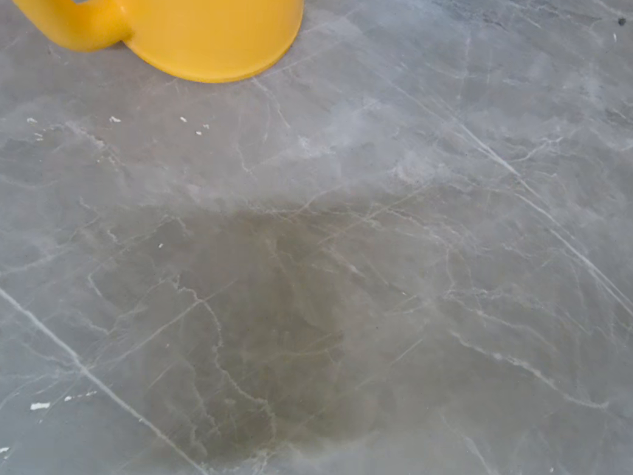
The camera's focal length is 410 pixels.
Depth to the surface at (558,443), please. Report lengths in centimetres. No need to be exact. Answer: 18 cm
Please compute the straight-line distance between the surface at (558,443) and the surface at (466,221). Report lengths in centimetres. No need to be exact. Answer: 10 cm
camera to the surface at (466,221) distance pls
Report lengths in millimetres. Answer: 210 mm
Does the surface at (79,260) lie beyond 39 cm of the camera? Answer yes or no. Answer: no
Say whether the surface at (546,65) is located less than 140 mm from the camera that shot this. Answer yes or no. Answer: no
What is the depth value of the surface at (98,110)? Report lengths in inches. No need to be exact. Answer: 7 in
